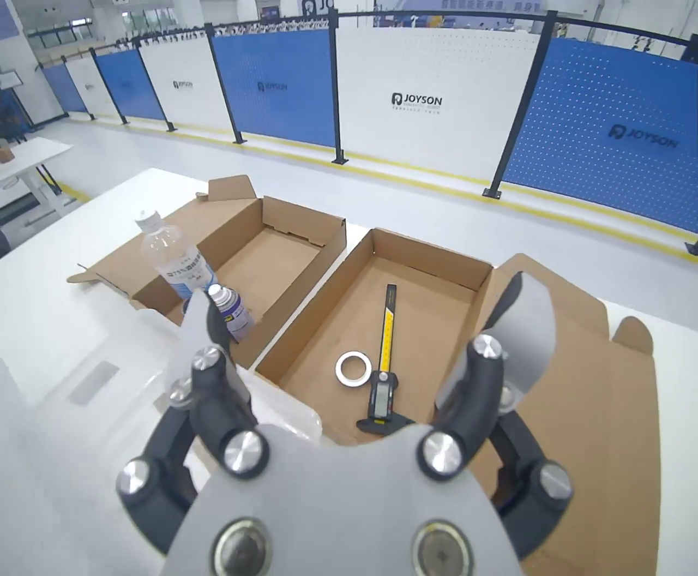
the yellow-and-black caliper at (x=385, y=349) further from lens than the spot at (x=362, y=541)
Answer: Yep.
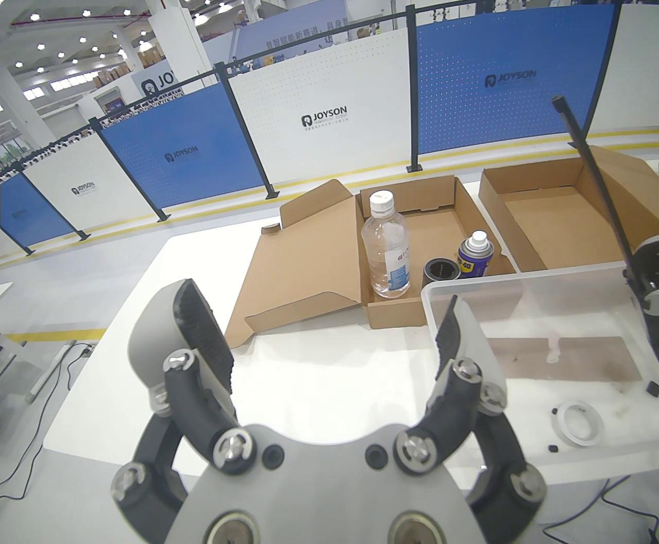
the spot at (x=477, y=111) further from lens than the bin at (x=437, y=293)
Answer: Yep.
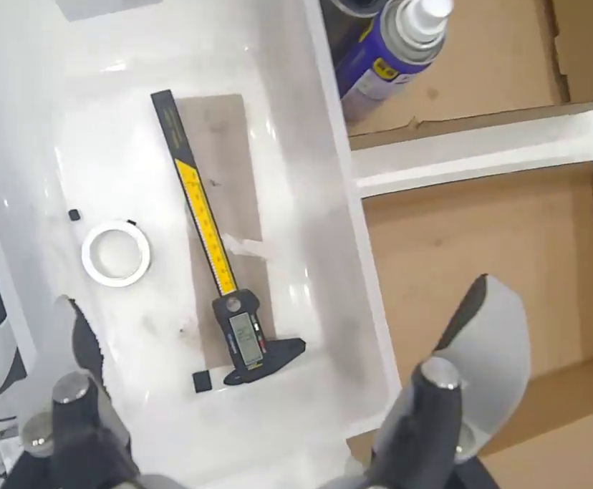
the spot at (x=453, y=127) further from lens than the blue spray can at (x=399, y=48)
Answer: Yep.
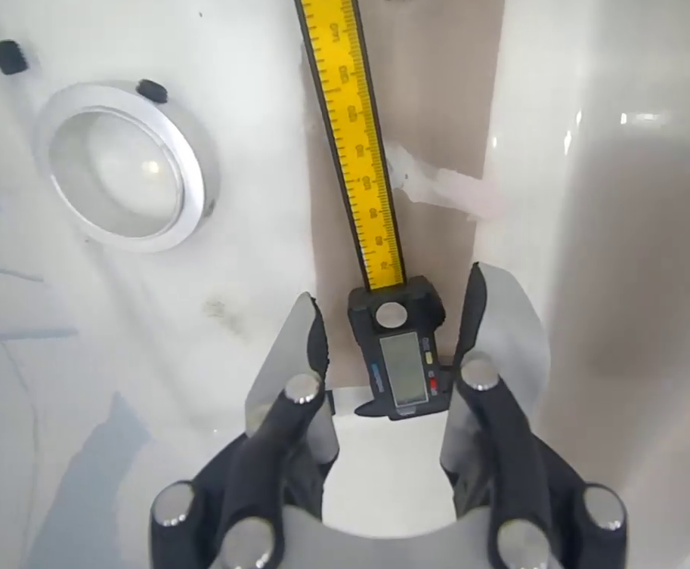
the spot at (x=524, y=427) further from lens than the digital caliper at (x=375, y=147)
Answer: Nope.
